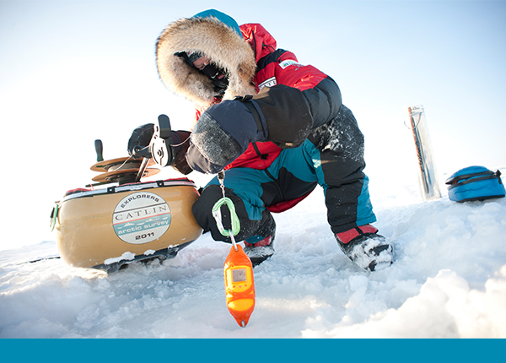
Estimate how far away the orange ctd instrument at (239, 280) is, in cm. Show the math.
Edges: (237, 244), (244, 327)
True size ≈ 23.6 cm
Size in pixels = √((244 - 237)² + (327 - 244)²) = 83 px
Focal length ≈ 260 px
Depth = focal length · true size / size in pixels = 260 · 23.6 / 83 = 73.9 cm
